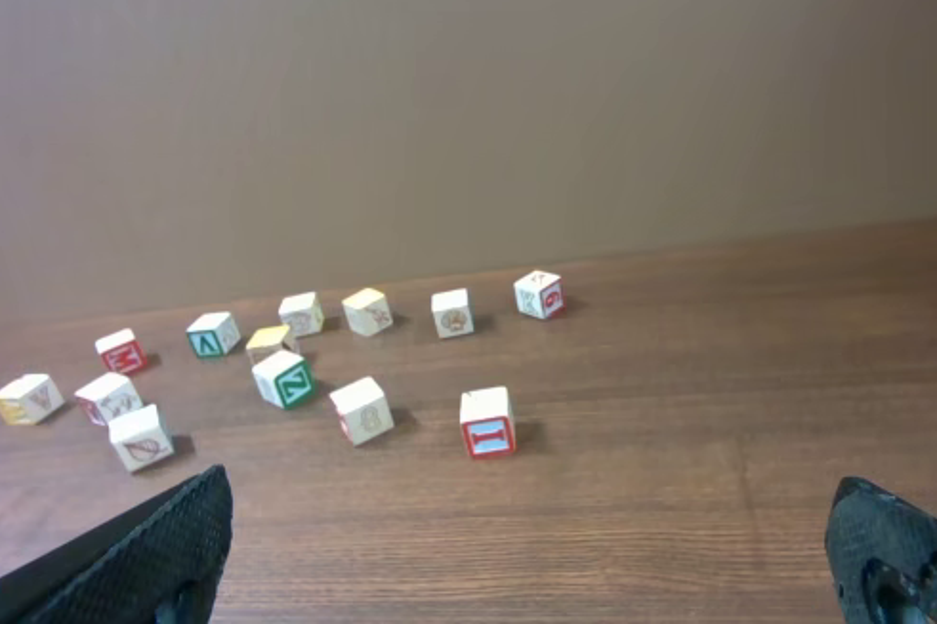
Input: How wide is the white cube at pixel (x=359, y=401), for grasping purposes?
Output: 31 mm
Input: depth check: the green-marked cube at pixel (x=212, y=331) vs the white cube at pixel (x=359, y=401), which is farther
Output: the green-marked cube
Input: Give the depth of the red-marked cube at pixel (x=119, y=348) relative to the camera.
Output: 555 mm
